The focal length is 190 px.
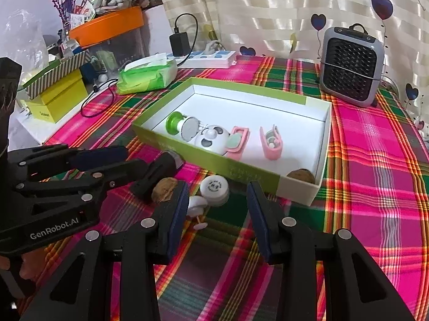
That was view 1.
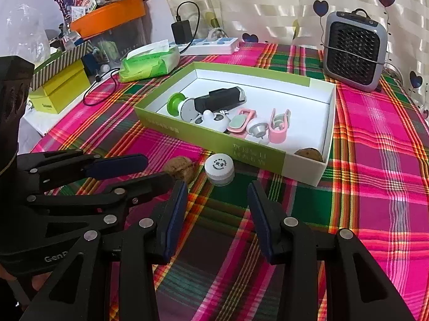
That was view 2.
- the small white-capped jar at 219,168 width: 26 millimetres.
